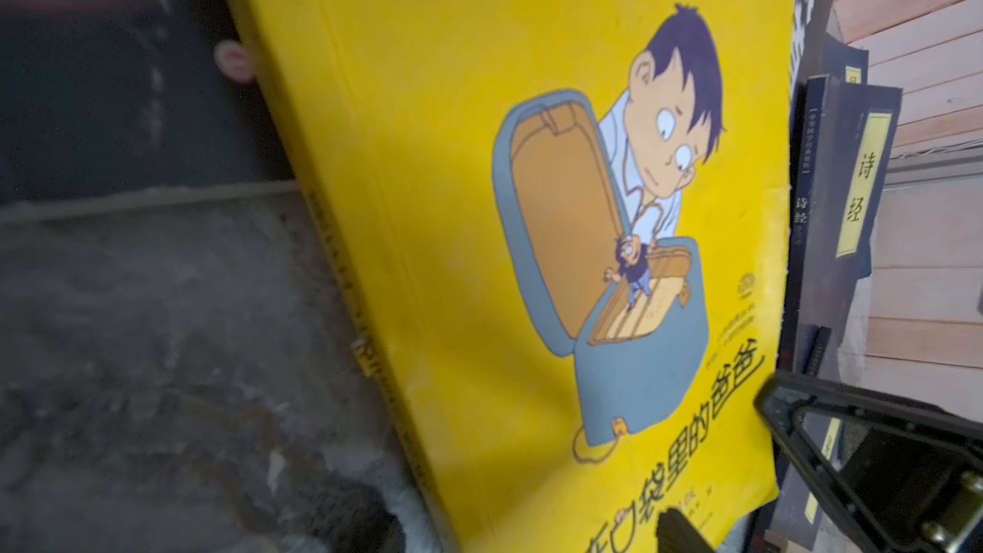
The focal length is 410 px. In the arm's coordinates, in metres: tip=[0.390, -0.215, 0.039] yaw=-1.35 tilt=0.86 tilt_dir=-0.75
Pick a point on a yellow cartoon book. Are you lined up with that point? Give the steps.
Yellow cartoon book: pixel (526, 89)
Where the gripper would land, going straight down: (523, 523)
Offset right in the image ≈ -0.010 m
Offset up in the image ≈ 0.088 m
Image right, in the arm's axes = (cos(yaw), sin(yaw)) = (cos(-1.35), sin(-1.35)) = (0.219, -0.976)
Image up, in the arm's axes = (-sin(yaw), cos(yaw)) = (0.976, 0.219)
Move = offset right · image right + offset up · image up = -0.010 · (0.219, -0.976) + 0.088 · (0.976, 0.219) = (0.084, 0.029) m
New position = tip + move = (0.390, -0.215) + (0.084, 0.029) = (0.474, -0.186) m
Distance to move = √(0.084² + 0.029²) = 0.089 m
Lined up (within 0.02 m)? 0.089 ≥ 0.02, so no
